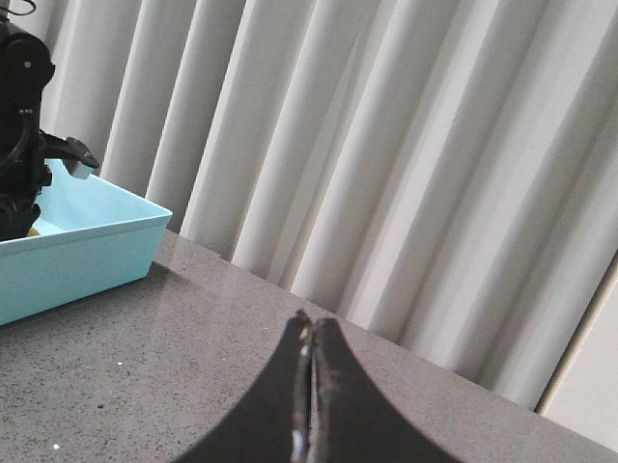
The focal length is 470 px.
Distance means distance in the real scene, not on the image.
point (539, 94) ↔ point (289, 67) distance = 397 mm
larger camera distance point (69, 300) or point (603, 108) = Point (603, 108)
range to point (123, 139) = 914 mm
